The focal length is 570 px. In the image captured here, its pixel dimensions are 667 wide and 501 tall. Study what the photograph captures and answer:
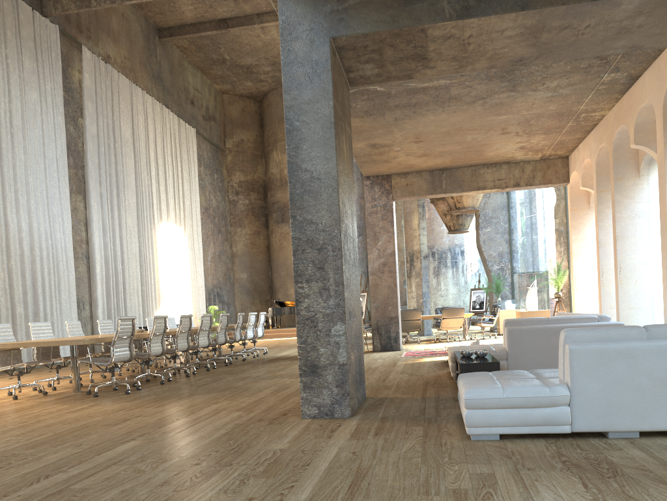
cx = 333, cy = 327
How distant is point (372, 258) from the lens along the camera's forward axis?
41.3 feet

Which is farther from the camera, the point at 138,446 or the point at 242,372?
the point at 242,372

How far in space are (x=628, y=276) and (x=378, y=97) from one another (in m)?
4.82

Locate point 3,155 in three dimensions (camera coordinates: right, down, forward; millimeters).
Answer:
(-7278, -3798, 12628)

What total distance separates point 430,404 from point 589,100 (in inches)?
231

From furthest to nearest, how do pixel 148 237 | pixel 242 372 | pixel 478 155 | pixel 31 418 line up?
1. pixel 148 237
2. pixel 478 155
3. pixel 242 372
4. pixel 31 418

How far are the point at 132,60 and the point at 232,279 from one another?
422 inches

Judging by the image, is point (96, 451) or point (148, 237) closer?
point (96, 451)

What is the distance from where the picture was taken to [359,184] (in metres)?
27.2

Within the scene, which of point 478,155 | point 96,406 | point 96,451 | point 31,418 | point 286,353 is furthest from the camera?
point 286,353

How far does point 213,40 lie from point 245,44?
4.04 ft

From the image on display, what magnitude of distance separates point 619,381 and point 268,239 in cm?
2589

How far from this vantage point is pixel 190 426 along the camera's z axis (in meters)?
4.99

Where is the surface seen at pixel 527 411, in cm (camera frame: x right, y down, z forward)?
(129, 56, 380)

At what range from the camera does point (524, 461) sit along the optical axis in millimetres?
3304

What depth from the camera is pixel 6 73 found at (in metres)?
12.9

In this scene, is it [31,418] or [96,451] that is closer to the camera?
[96,451]

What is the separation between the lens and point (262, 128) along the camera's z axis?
28514 mm

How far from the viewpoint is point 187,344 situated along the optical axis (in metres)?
9.73

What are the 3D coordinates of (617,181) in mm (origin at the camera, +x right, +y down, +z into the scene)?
(4486, -2305, 9031)

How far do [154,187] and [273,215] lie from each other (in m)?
8.62

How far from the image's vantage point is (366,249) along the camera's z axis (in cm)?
2756

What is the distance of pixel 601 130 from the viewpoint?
31.2ft
